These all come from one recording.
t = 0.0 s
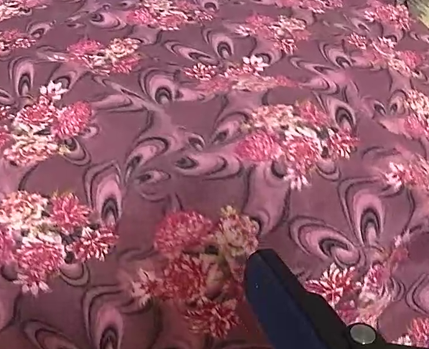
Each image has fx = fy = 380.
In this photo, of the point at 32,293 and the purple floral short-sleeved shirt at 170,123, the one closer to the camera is the point at 32,293.
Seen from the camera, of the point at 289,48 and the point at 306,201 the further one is the point at 289,48.
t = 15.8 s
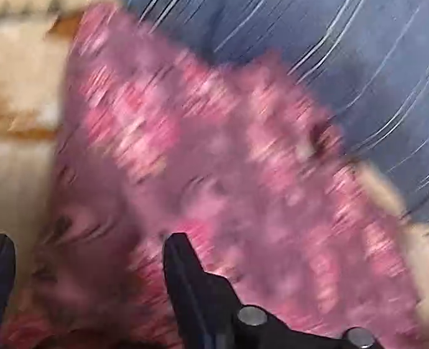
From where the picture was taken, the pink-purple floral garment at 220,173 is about 8.6in away.
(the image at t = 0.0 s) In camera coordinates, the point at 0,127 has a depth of 8.2in.
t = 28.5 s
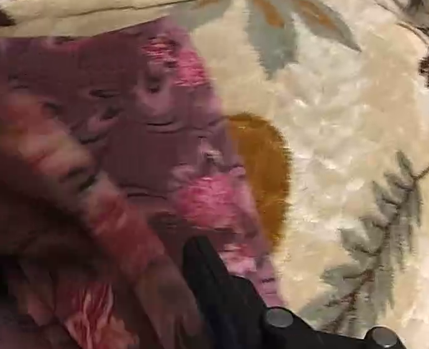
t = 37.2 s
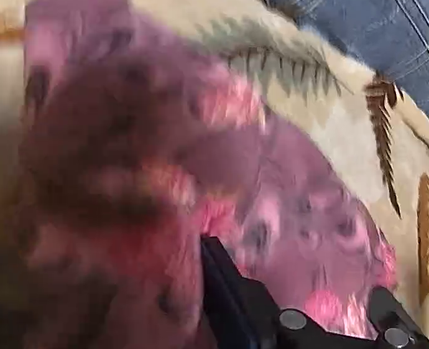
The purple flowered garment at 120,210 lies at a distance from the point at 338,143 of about 7.8in.
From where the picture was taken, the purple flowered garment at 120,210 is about 3.4in away.
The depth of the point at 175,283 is 3.3in.
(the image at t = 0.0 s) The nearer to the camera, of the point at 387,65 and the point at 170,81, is the point at 170,81.
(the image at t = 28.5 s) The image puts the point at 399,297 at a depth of 8.8in.
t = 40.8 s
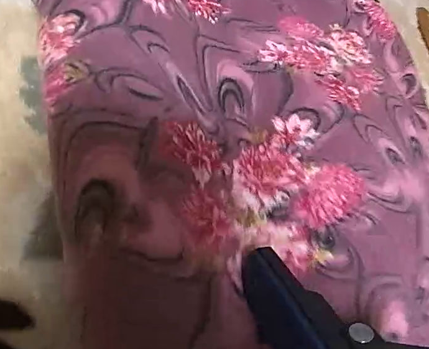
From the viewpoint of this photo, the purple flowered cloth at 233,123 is 4.9in away.
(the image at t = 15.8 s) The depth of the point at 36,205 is 6.0in.
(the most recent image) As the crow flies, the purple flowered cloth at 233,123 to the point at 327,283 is 2.4in.
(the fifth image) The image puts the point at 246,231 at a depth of 4.4in.
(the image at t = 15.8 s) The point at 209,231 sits 7.5in from the camera.
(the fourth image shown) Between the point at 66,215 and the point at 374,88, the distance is 13.2in.
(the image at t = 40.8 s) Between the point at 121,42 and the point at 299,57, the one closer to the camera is the point at 121,42.
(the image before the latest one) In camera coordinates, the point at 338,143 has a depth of 9.8in.
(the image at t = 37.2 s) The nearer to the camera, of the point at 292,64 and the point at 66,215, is the point at 66,215.
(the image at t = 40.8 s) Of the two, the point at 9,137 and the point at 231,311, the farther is the point at 9,137.
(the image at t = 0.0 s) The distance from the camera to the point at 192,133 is 8.2in.
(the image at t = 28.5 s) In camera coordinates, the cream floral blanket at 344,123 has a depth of 9.7in.
